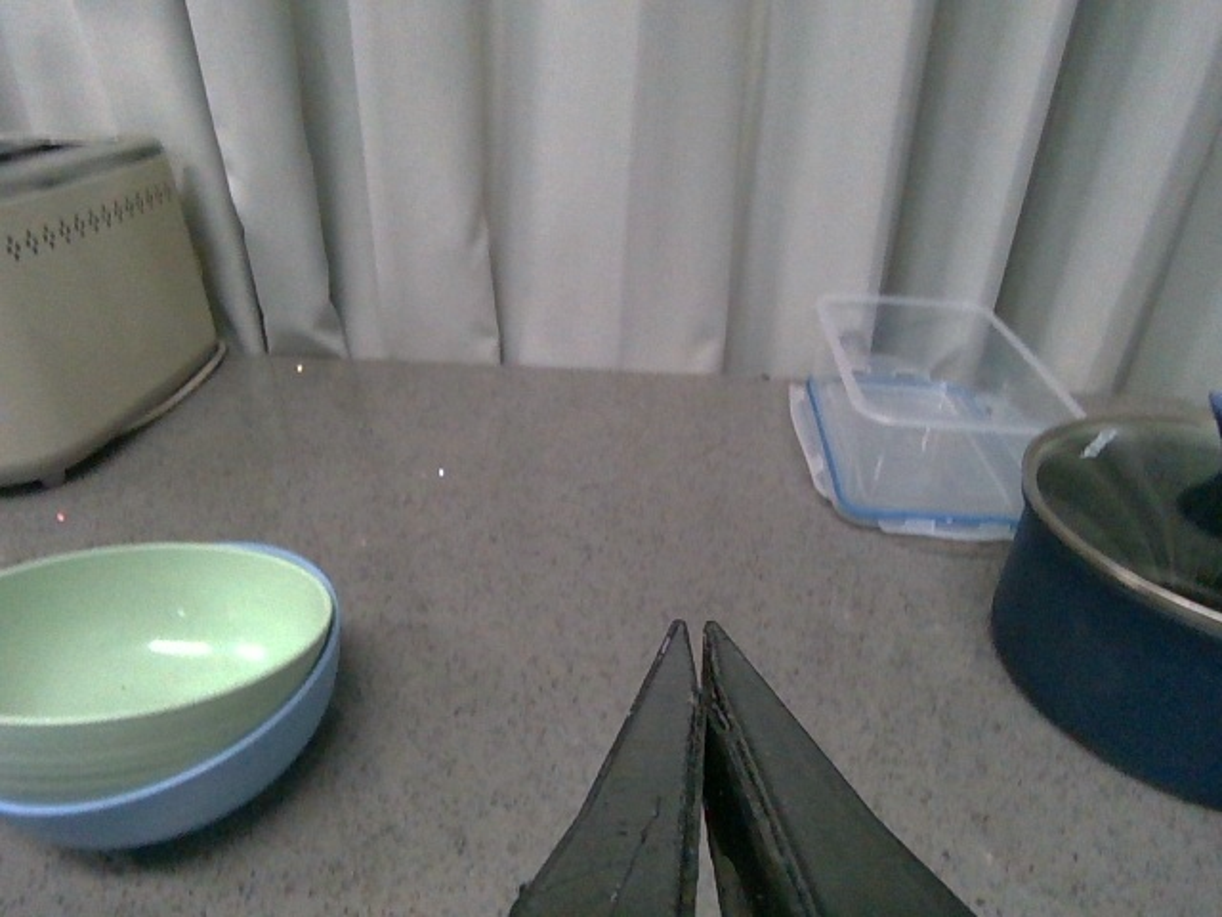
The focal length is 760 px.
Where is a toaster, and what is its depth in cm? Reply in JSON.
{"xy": [107, 325], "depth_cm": 53.1}
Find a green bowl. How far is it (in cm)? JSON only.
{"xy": [146, 654], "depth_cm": 33.9}
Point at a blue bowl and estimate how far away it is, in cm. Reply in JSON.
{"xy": [188, 801], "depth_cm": 24.8}
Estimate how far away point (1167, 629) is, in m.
0.278
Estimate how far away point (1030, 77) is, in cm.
52.8
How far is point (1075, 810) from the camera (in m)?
0.302
